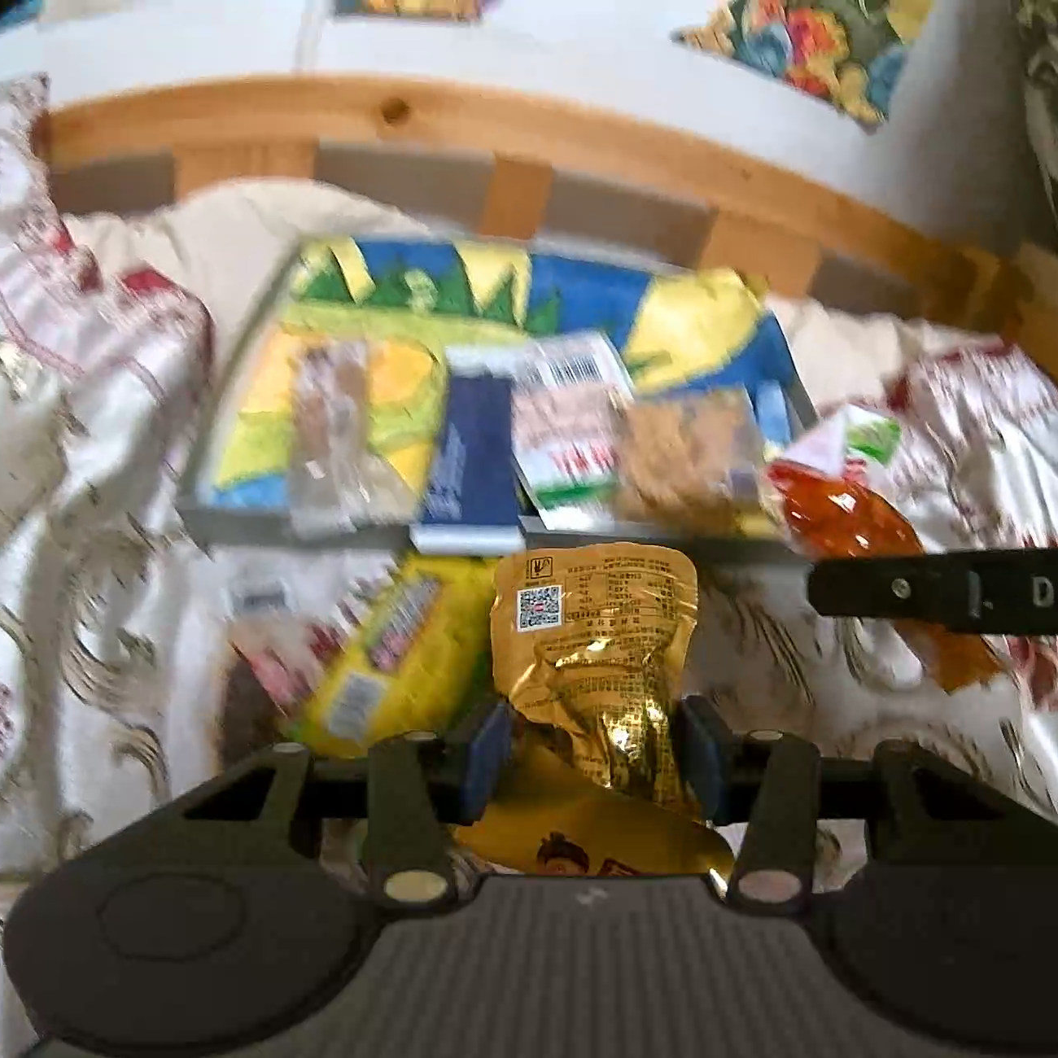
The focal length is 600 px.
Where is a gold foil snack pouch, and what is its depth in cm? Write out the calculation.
Position in the image: (591, 630)
Endpoints: (494, 676), (679, 679)
Apparent size = sqrt((679 - 494)**2 + (679 - 676)**2) = 185 px
Actual size ~ 4.8 cm
Distance = focal length * actual size / apparent size = 600 * 4.8 / 185 = 15.6 cm
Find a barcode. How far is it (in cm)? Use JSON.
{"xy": [360, 692], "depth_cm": 21.0}
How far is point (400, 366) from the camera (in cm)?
35.2
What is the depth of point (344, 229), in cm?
37.5
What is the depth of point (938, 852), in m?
0.059
